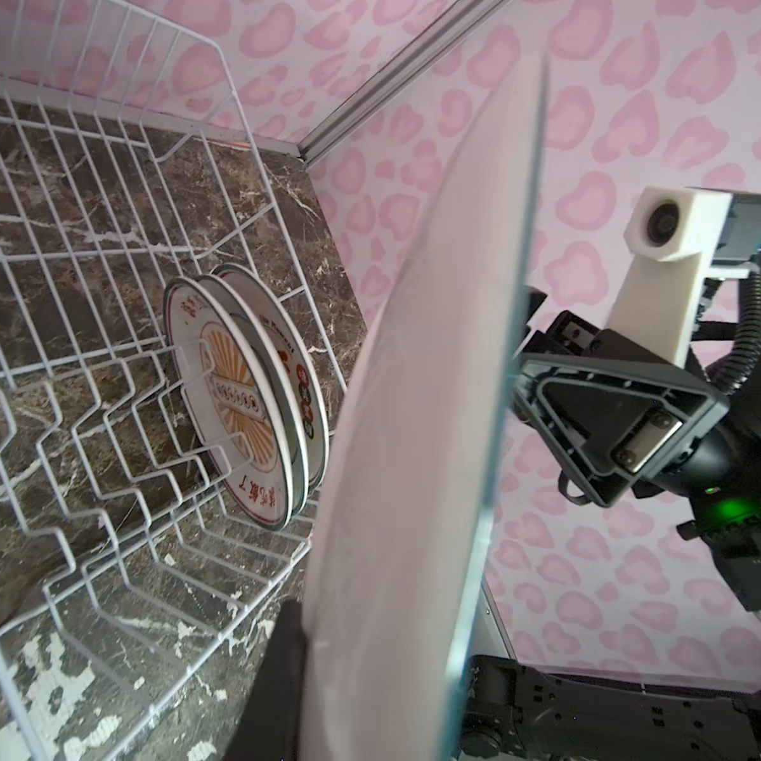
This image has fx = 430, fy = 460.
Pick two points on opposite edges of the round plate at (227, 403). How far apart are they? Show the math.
Real size ≈ 19.3 cm
Edges: (182, 278), (280, 526)
Apparent size = √((280 - 182)² + (526 - 278)²) = 267 px
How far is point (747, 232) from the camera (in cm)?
20.7
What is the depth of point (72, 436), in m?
0.341
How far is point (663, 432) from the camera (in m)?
0.190
